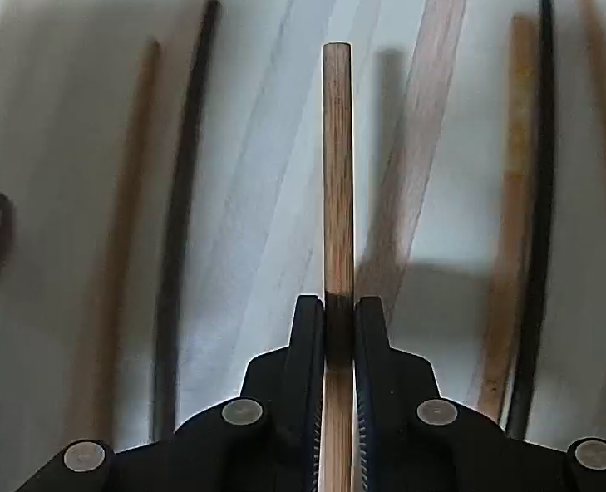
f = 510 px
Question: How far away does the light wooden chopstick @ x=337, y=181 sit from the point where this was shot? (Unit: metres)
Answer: 0.125 m.

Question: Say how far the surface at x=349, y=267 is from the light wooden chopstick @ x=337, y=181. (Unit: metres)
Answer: 0.021 m.

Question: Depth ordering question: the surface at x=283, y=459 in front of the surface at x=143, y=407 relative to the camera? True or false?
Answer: True.

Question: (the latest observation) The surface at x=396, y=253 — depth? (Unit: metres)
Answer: 0.151 m.

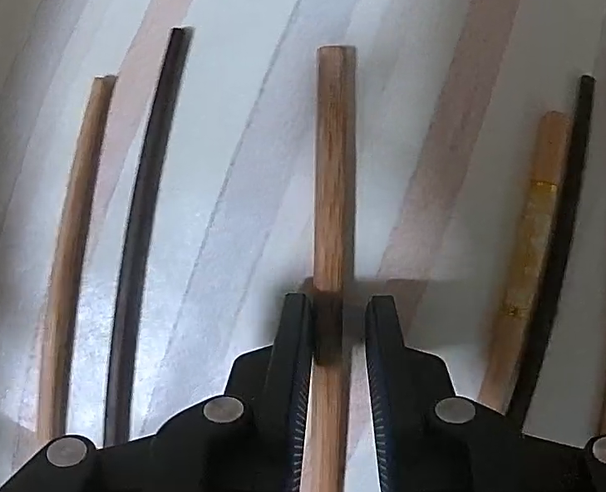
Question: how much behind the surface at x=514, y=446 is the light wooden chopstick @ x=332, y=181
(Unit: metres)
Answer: 0.054 m.

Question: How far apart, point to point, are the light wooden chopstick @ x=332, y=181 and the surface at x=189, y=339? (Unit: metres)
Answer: 0.055 m.

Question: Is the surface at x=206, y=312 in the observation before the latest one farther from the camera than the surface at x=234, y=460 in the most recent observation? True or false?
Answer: True.

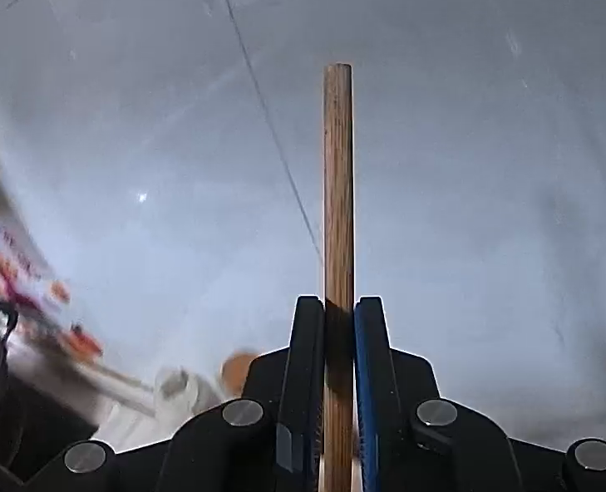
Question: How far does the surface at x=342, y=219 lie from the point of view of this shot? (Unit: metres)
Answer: 0.124 m.

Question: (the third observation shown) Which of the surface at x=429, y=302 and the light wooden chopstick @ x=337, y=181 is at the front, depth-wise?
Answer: The light wooden chopstick @ x=337, y=181.

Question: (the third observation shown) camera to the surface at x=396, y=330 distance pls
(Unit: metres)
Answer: 0.341 m.

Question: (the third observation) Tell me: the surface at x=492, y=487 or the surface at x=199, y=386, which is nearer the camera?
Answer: The surface at x=492, y=487.

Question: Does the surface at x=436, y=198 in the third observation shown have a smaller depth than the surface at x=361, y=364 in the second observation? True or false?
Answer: False.

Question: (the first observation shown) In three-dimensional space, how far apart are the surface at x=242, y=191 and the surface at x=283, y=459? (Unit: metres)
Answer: 0.106 m.

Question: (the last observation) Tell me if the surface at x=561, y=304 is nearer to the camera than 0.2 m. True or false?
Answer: False.

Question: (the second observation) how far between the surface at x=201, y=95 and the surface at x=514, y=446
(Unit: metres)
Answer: 0.107 m.

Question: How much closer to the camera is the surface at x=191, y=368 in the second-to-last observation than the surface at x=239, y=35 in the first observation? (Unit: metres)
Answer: 0.033 m.

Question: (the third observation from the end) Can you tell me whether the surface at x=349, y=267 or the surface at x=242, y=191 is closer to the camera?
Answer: The surface at x=349, y=267.

